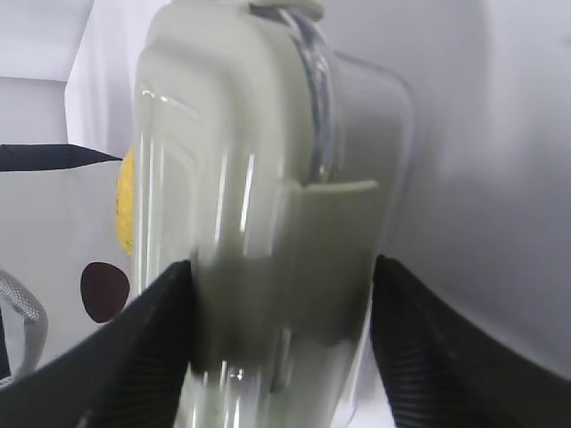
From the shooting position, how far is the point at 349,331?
11.0 cm

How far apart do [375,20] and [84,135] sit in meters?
0.665

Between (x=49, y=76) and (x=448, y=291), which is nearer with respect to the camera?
(x=448, y=291)

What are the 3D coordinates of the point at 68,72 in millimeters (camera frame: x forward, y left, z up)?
(864, 430, 245)

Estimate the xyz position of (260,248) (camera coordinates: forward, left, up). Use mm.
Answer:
(90, 6, -10)

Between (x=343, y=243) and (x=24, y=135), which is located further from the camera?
(x=24, y=135)

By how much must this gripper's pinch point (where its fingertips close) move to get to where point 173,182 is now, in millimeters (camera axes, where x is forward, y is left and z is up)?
(0, 30, 30)

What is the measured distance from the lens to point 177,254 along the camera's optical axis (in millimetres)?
124

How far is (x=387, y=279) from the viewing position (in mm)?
104

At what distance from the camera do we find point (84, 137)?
2.290ft

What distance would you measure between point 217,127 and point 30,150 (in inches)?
14.07

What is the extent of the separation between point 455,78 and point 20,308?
0.326 metres

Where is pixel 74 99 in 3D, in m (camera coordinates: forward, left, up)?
(0.775, 0.374, 0.173)

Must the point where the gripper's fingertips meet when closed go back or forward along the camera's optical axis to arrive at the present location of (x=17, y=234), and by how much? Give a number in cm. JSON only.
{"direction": "forward", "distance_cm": 22.6}

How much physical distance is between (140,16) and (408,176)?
31.3cm

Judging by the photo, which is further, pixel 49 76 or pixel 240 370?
pixel 49 76

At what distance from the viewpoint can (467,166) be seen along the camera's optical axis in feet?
0.352

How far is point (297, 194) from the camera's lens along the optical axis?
0.278ft

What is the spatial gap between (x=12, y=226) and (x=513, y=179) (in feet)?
1.195

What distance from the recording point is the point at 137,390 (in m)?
0.074

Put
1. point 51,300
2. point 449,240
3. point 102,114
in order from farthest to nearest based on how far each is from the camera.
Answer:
point 102,114 > point 51,300 > point 449,240

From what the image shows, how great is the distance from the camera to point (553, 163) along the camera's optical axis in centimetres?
9.0

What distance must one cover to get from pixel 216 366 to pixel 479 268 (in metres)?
0.068

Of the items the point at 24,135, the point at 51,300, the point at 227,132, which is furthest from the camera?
the point at 24,135

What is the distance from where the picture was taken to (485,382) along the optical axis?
6.6 cm

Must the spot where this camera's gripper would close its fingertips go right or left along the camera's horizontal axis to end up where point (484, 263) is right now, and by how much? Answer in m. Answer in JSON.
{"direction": "right", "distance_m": 0.048}

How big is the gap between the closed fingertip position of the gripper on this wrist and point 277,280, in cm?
3.1
